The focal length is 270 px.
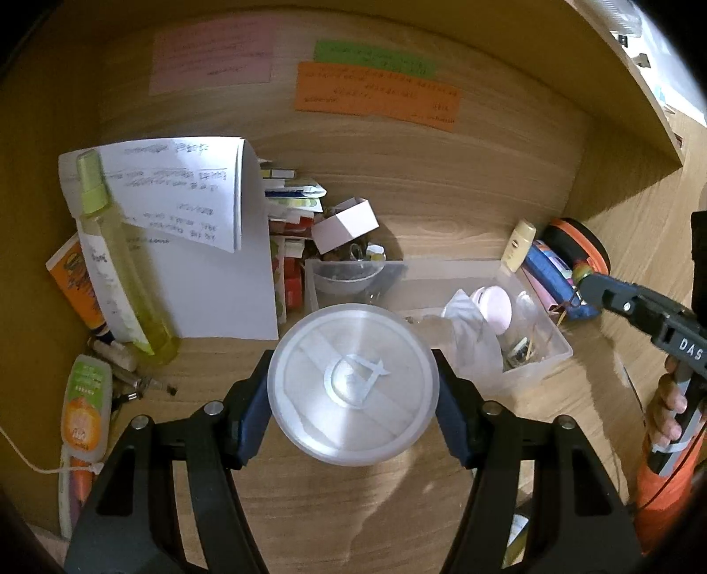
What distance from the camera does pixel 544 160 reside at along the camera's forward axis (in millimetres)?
346

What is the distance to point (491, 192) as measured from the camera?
0.376m

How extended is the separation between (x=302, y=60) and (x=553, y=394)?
1.600 feet

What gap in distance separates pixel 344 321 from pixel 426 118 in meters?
0.303

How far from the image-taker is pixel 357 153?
0.302 m

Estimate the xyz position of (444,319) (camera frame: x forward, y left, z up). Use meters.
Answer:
(0.197, -0.069, -0.024)

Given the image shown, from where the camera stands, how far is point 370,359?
3.86 inches

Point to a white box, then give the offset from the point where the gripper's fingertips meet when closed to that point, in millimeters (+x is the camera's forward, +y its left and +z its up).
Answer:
(347, 223), offset (153, 7, 102)

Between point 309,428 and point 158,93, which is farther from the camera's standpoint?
point 158,93

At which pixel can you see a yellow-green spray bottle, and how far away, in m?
[119,283], 0.157 m

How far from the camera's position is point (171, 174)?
124 mm

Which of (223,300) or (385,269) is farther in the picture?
(385,269)

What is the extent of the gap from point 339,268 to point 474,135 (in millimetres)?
265

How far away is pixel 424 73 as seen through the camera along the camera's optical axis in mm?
244

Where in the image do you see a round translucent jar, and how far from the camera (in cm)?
[354, 384], 9.1 cm

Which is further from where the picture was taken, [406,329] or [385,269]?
[385,269]

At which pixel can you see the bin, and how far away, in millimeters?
(442, 267), 303 millimeters

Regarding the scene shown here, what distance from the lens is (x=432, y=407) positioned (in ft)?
0.292

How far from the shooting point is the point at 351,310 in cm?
10.9

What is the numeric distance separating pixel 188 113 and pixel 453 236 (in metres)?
0.414

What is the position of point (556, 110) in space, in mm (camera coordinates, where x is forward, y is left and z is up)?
(281, -334, 293)
